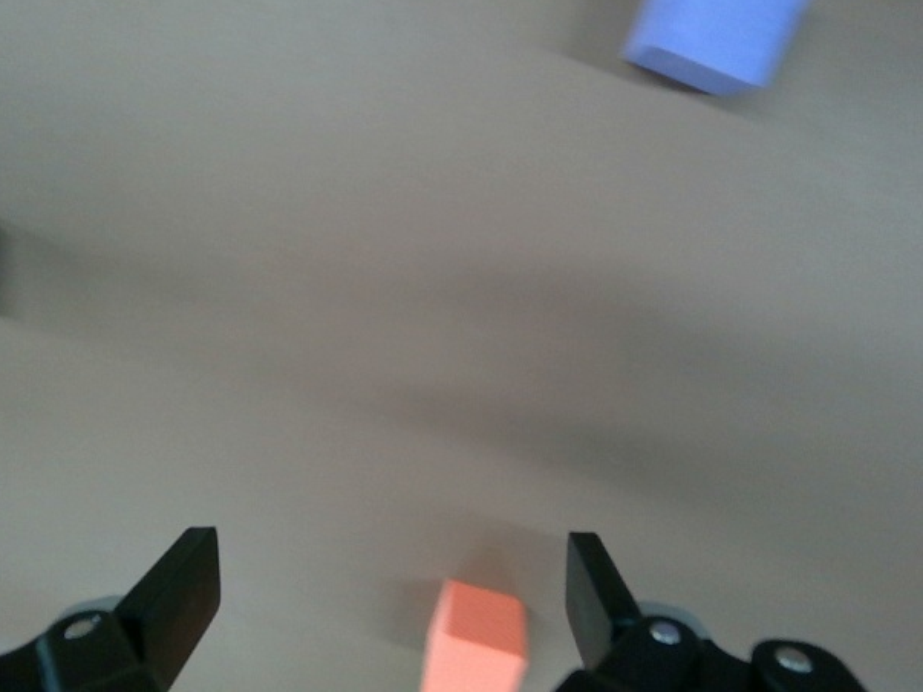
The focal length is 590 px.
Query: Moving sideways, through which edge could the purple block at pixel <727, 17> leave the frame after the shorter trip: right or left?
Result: right
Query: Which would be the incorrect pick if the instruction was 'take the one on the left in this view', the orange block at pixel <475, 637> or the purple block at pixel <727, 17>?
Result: the purple block
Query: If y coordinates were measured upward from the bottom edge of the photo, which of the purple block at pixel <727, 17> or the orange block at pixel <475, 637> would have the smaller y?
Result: the orange block
